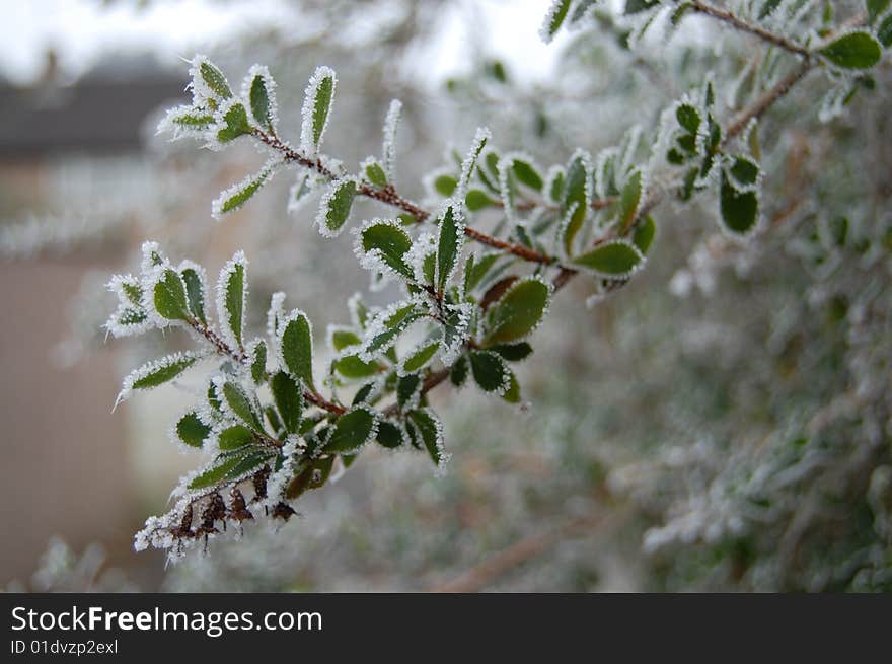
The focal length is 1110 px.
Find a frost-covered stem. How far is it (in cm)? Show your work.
Location: (398, 200)
Edge pixels: (254, 135), (550, 263)
Span in pixels = √((550 − 254)² + (263 − 135)²) = 322 px
Real span ≈ 6.5 cm
Distance = focal length × real span / span in pixels = 1110 × 6.5 / 322 = 22.4 cm
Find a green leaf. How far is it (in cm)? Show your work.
Location: (575, 197)
Edge pixels: (569, 254), (581, 153)
Span in pixels = √((581 − 569)² + (254 − 153)²) = 102 px
Real span ≈ 2.2 cm
Distance = focal length × real span / span in pixels = 1110 × 2.2 / 102 = 23.9 cm
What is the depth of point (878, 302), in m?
0.314
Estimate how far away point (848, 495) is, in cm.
35.2
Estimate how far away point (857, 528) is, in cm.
34.9
